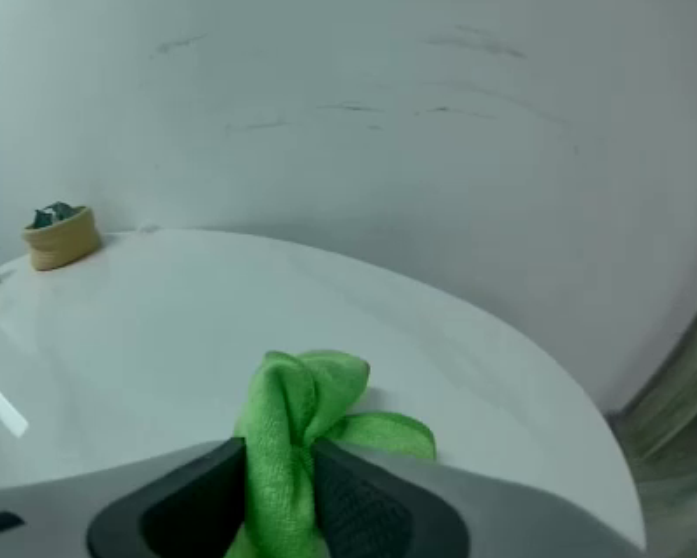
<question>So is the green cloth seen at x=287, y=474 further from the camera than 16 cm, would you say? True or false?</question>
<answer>false</answer>
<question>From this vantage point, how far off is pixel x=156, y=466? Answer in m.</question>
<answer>0.055 m, roughly.</answer>
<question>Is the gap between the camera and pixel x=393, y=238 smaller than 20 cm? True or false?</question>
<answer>false</answer>
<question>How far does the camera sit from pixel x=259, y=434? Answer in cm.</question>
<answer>9.0 cm, roughly.</answer>
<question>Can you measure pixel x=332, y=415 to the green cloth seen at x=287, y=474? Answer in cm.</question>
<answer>Somewhere around 3.8 cm.</answer>
